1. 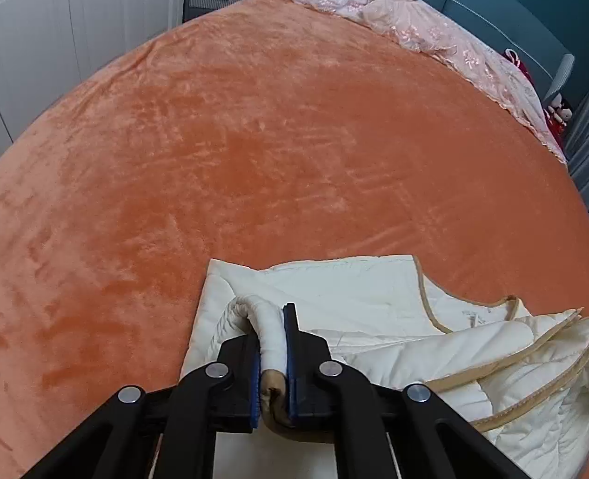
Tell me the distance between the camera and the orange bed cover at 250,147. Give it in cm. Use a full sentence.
The camera is separated from the orange bed cover at 250,147 by 34 cm.
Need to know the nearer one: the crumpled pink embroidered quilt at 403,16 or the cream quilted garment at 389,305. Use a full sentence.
Of the cream quilted garment at 389,305 and the crumpled pink embroidered quilt at 403,16, the one nearer the lens is the cream quilted garment.
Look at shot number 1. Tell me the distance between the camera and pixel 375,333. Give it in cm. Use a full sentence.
The scene depth at pixel 375,333 is 24 cm.
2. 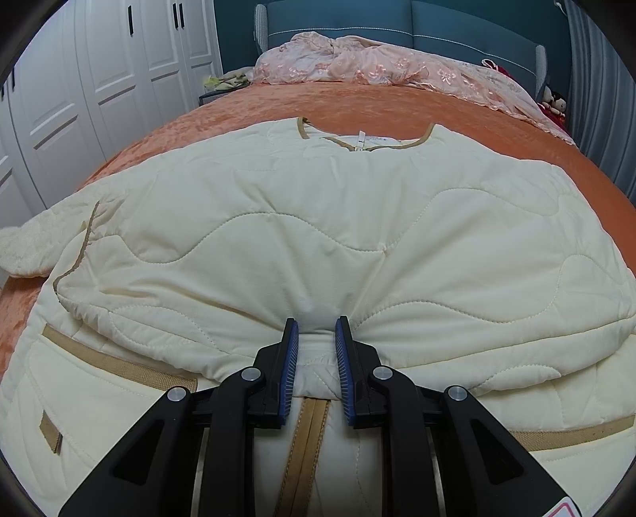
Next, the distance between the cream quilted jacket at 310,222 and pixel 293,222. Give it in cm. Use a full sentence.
Pixel 293,222 lies at a distance from the cream quilted jacket at 310,222 of about 1 cm.
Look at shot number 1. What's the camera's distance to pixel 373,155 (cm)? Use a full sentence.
Pixel 373,155 lies at roughly 40 cm from the camera.
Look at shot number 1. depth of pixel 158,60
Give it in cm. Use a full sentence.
Pixel 158,60 appears at a camera distance of 40 cm.
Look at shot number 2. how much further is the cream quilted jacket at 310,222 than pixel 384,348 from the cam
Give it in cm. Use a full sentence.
Behind pixel 384,348, at a greater camera distance, sits the cream quilted jacket at 310,222, by 4 cm.
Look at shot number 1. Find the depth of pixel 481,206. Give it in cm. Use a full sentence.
In camera coordinates, pixel 481,206 has a depth of 43 cm.
